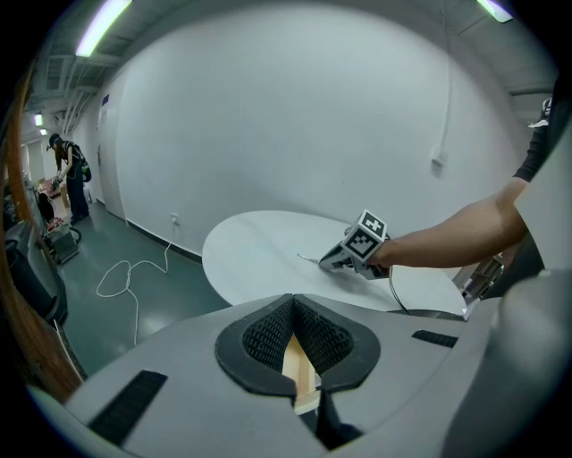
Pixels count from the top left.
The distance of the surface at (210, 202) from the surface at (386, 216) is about 117.4 centimetres.
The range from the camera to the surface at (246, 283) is 28.9 centimetres.
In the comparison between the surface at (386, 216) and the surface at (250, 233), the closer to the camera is the surface at (250, 233).
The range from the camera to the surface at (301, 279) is 33.9 centimetres.
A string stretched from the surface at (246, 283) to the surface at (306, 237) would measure 30.8 centimetres.
